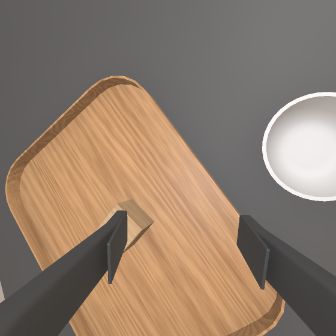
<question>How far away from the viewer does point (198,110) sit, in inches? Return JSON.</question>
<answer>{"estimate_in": 8.2}</answer>
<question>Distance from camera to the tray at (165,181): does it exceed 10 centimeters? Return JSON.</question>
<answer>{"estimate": true}</answer>
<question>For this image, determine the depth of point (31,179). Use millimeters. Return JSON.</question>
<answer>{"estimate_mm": 261}</answer>
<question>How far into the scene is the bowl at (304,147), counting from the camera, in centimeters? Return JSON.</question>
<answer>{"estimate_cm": 17.9}</answer>
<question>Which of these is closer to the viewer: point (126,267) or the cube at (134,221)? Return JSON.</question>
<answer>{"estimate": "cube at (134,221)"}</answer>
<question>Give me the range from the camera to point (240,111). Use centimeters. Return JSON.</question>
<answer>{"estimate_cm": 19.7}</answer>
